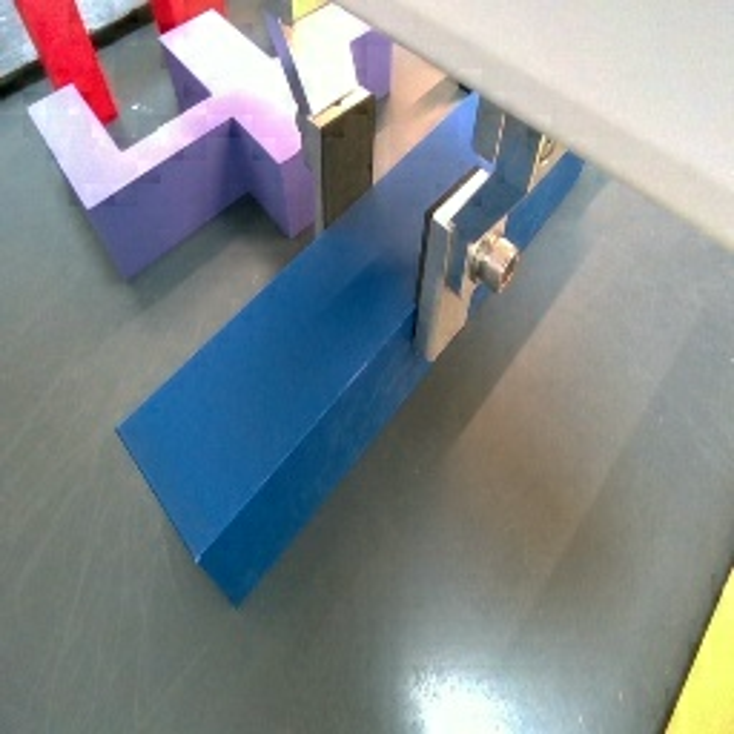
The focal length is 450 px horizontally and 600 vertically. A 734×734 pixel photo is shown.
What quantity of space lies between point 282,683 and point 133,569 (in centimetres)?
5.3

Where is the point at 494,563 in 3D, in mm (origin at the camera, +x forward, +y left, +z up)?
(135, -41, -44)

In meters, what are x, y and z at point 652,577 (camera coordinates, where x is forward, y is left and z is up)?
(0.132, -0.087, -0.046)

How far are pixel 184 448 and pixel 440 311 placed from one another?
79 mm

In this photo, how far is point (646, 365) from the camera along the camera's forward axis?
6.46 inches

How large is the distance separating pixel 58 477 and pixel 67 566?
0.082 ft

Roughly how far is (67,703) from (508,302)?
0.571 feet

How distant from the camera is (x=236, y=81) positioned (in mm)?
195

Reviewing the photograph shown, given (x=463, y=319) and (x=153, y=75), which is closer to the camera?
(x=463, y=319)

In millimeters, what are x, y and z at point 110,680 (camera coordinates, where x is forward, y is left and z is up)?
(123, 69, -64)

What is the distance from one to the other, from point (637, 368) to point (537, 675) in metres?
0.093

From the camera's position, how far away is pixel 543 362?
0.165m

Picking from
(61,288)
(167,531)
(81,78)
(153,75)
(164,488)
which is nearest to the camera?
(164,488)

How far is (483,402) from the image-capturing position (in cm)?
15.8

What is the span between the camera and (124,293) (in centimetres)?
18.4

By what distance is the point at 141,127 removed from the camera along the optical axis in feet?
0.762

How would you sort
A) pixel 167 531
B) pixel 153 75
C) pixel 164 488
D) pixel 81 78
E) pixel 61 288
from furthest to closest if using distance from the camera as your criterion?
pixel 153 75 → pixel 81 78 → pixel 61 288 → pixel 167 531 → pixel 164 488

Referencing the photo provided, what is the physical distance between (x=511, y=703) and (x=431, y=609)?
27 millimetres

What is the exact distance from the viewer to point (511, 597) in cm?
13.0

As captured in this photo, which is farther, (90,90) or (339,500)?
(90,90)

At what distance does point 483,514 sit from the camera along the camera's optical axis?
14.1 cm

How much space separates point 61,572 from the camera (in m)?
0.136
